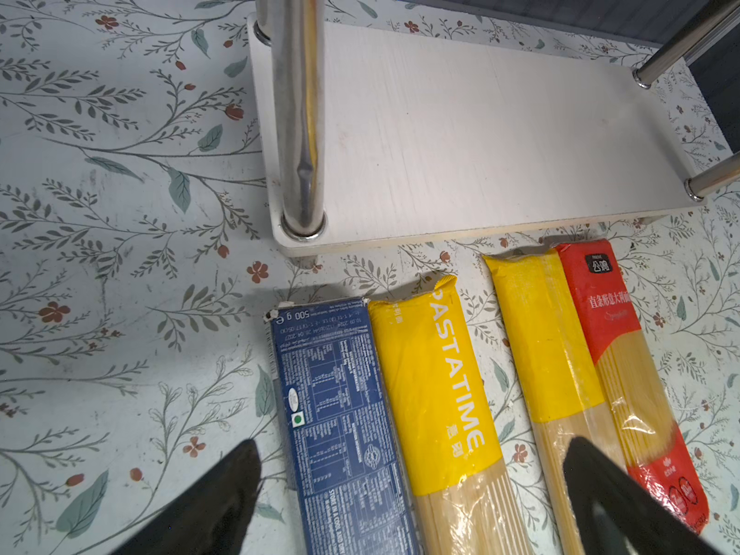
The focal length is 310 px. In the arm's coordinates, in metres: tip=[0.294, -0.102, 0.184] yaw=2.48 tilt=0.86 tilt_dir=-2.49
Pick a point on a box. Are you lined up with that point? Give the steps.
Box: pixel (339, 426)
Going straight down, the gripper lands at: (352, 428)
Offset right in the picture: about -0.008 m
Offset up in the picture: about 0.001 m
Picture right, in the arm's axes = (cos(yaw), sin(yaw)) = (cos(2.48), sin(2.48)) = (-0.789, 0.614)
Picture up, in the arm's axes = (-sin(yaw), cos(yaw)) = (-0.614, -0.789)
Move = offset right * picture right + offset up * picture up = -0.008 * (-0.789, 0.614) + 0.001 * (-0.614, -0.789) = (0.006, -0.006) m
New position = tip + move = (0.294, -0.102) + (0.006, -0.006) = (0.300, -0.108) m
Distance to move = sqrt(0.006^2 + (-0.006)^2) = 0.008 m
Lined up (within 0.02 m)? 0.008 < 0.02, so yes
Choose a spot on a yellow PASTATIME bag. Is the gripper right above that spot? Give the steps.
Yellow PASTATIME bag: pixel (447, 434)
Going straight down, the gripper lands at: (352, 428)
Offset right in the picture: about 0.075 m
Offset up in the picture: about -0.006 m
Picture right, in the arm's axes = (cos(yaw), sin(yaw)) = (cos(2.48), sin(2.48)) = (-0.789, 0.614)
Picture up, in the arm's axes = (-sin(yaw), cos(yaw)) = (-0.614, -0.789)
Move = offset right * picture right + offset up * picture up = 0.075 * (-0.789, 0.614) + (-0.006) * (-0.614, -0.789) = (-0.055, 0.051) m
New position = tip + move = (0.294, -0.102) + (-0.055, 0.051) = (0.239, -0.051) m
Distance to move = sqrt((-0.055)^2 + 0.051^2) = 0.075 m
Lined up (within 0.02 m)? 0.075 >= 0.02, so no
